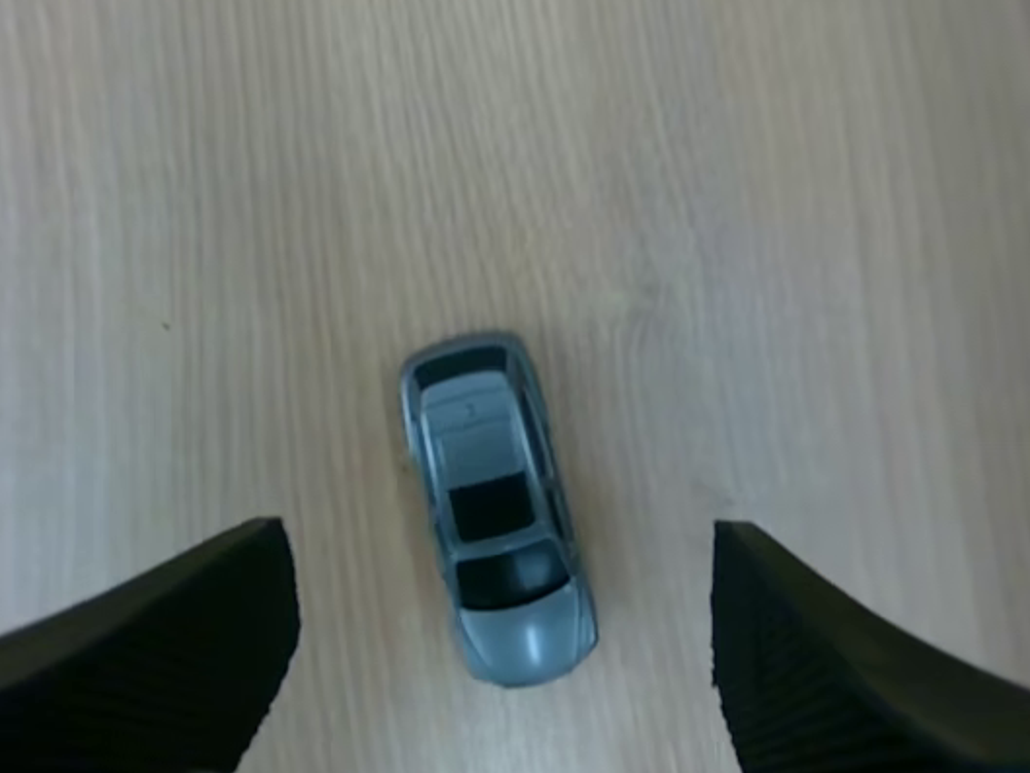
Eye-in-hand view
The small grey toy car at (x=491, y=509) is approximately 2.4 centimetres in width.
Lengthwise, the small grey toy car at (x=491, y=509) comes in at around 6.6 centimetres.
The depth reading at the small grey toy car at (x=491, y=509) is 13.4 centimetres.
